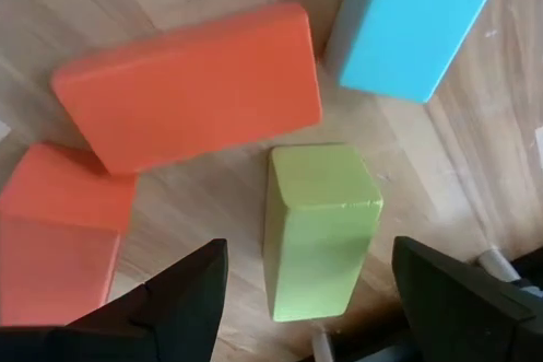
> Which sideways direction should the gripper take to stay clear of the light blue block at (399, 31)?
Left
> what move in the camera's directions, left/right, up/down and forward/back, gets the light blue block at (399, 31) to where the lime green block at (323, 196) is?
0.016 m left, then 0.040 m down, then 0.017 m forward
